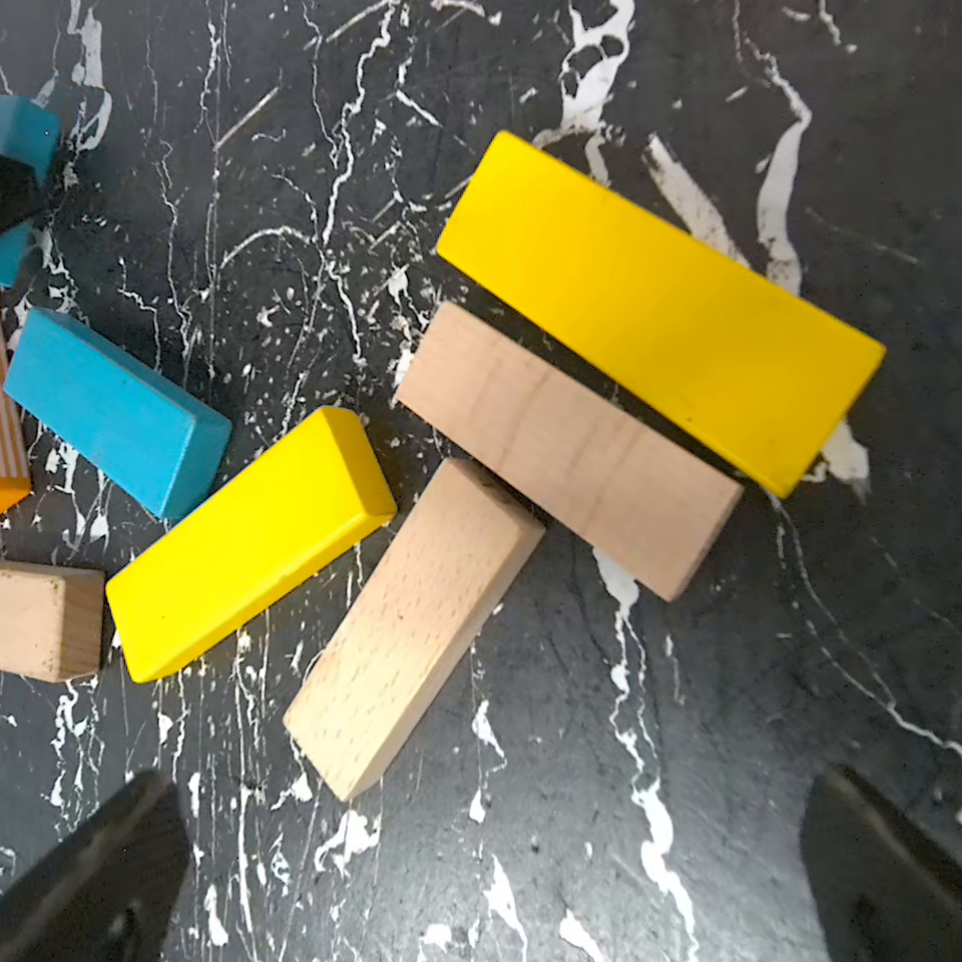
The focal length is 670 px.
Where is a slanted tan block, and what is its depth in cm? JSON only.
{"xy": [409, 624], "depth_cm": 15.3}
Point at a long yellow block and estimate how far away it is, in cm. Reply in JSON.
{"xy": [661, 308], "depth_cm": 13.3}
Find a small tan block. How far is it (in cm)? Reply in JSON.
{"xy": [5, 617], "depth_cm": 21.8}
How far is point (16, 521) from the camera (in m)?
0.245
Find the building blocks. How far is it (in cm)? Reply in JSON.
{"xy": [291, 516], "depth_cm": 17.0}
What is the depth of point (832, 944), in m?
0.088
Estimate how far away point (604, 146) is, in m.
0.158
